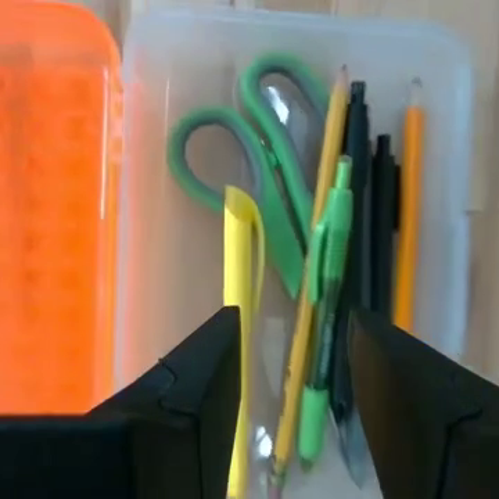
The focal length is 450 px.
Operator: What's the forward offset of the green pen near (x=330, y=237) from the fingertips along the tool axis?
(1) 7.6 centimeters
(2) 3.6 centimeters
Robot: 1
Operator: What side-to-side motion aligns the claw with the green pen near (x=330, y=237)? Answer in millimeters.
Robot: 18 millimeters right.
